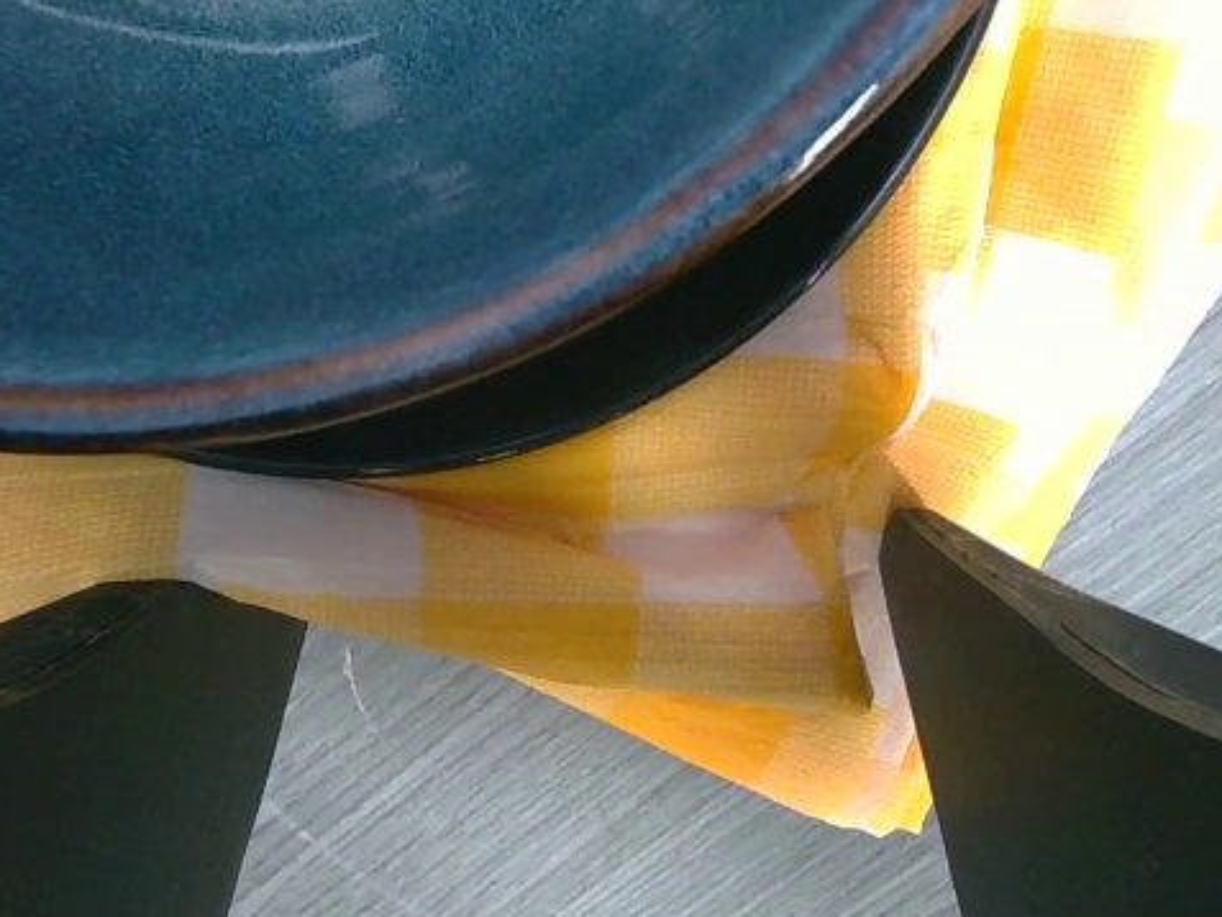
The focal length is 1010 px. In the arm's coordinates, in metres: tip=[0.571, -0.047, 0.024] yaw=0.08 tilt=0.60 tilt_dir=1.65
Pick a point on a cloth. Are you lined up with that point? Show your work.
Cloth: pixel (669, 572)
Going straight down, the gripper lands at: (594, 527)
Offset right in the image ≈ 0.010 m
Offset up in the image ≈ 0.000 m
Image right, in the arm's axes = (cos(yaw), sin(yaw)) = (cos(0.08), sin(0.08)) = (0.997, 0.080)
Image up, in the arm's axes = (-sin(yaw), cos(yaw)) = (-0.080, 0.997)
Move = offset right × image right + offset up × image up = 0.010 × (0.997, 0.080) + 0.000 × (-0.080, 0.997) = (0.010, 0.001) m
New position = tip + move = (0.571, -0.047) + (0.010, 0.001) = (0.581, -0.046) m
Distance to move = √(0.010² + 0.001²) = 0.010 m
Lined up (within 0.02 m)? 0.010 < 0.02, so yes
